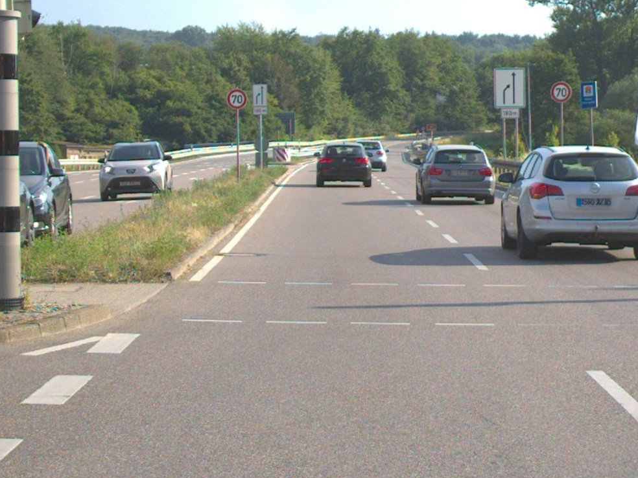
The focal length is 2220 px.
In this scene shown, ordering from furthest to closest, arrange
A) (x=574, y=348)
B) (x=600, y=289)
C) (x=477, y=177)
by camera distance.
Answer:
(x=477, y=177) → (x=600, y=289) → (x=574, y=348)

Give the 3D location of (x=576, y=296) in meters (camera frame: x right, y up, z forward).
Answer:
(2.52, -0.57, 21.67)

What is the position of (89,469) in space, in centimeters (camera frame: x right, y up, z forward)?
(-106, -106, 1039)

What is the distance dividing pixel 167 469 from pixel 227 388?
11.2 feet

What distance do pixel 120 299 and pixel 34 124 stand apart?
319cm

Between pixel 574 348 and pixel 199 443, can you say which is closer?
pixel 199 443

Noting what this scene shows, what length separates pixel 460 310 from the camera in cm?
1976

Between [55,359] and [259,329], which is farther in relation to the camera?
[259,329]

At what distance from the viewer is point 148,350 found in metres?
16.0

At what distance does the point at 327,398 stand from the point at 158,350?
3001 mm

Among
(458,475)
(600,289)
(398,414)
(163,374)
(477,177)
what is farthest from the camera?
(477,177)

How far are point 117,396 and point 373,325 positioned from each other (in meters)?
5.25

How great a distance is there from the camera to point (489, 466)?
10.4 meters

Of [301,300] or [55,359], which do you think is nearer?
[55,359]

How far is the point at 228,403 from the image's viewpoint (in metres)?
12.8

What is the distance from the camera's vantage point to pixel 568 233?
2777 centimetres

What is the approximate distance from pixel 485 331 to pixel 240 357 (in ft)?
10.1

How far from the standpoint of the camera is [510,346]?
16.7 meters

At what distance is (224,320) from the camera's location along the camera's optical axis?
18585mm

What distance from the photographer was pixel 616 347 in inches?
654

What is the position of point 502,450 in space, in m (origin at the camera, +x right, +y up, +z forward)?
(0.92, -1.05, 11.14)

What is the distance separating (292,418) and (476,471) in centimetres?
202

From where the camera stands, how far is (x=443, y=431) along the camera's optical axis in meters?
11.8
